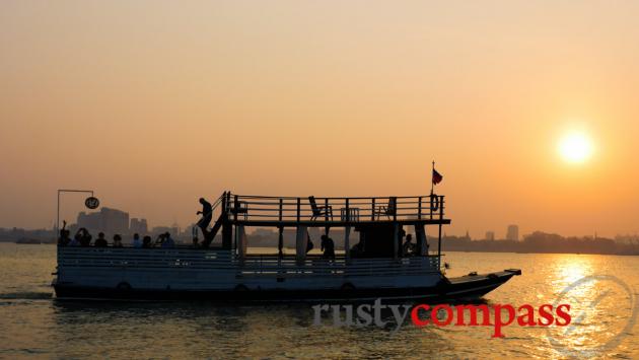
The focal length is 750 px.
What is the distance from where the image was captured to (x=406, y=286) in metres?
28.9

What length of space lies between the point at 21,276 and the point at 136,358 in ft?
160

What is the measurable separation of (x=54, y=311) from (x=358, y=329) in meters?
11.8

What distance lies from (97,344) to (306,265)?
902cm

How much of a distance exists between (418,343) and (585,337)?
316 inches

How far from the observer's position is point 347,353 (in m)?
21.5

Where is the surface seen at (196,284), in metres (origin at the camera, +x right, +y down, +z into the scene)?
(-4.55, 3.86, 27.84)

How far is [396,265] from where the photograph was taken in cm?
2906

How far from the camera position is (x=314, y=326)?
2561 cm

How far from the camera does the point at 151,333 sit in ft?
78.4

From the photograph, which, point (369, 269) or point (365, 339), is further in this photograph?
point (369, 269)

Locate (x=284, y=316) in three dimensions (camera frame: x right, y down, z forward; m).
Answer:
(-1.26, 4.92, 27.05)

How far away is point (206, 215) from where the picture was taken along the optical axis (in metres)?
28.9

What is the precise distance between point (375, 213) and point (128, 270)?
963 centimetres

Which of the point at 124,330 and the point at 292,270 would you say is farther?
the point at 292,270

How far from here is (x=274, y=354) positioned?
21188 millimetres

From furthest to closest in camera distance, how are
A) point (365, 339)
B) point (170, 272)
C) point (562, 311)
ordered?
1. point (562, 311)
2. point (170, 272)
3. point (365, 339)

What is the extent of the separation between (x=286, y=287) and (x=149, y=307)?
529cm

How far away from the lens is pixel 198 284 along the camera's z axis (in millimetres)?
27859

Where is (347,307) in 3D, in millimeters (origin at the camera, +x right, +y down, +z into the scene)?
(1045, 4789, 28234)

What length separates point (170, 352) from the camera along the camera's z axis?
70.0ft

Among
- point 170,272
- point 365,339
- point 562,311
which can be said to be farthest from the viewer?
point 562,311

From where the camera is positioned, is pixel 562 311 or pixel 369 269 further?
pixel 562 311
